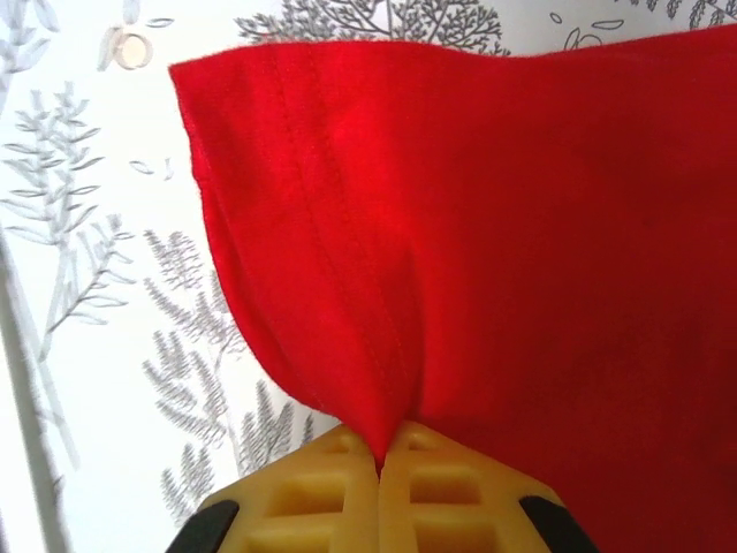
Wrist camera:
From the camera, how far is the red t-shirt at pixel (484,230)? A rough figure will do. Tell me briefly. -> Looks like 92 millimeters.
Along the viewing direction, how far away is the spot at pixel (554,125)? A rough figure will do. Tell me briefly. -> Roughly 91 millimeters.
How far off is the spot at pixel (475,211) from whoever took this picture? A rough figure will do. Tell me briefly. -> About 92 millimeters from the camera.
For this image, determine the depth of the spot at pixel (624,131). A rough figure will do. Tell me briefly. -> Maybe 92 millimeters.
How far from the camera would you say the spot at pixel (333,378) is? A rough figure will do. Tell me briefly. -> The depth is 86 millimeters.
